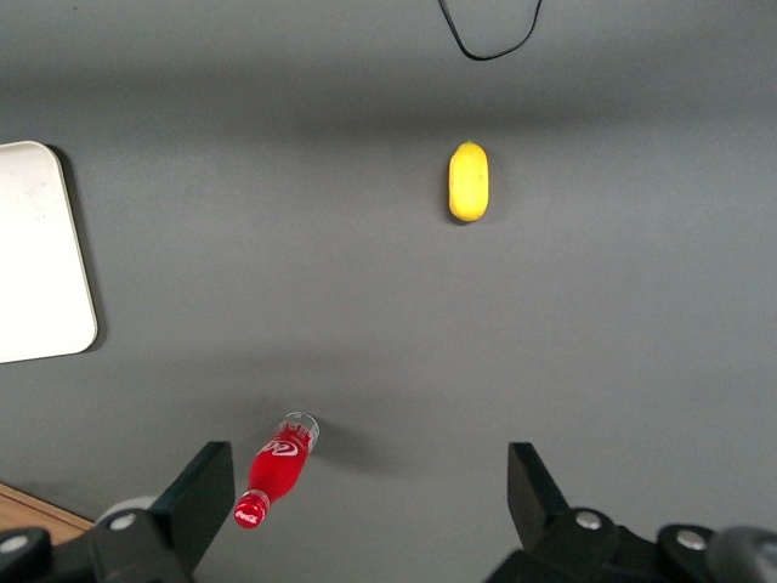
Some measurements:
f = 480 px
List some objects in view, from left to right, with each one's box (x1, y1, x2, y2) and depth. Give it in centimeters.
1. red soda bottle: [234, 412, 319, 528]; 48.0 cm
2. yellow oblong object: [449, 142, 489, 222]; 50.8 cm

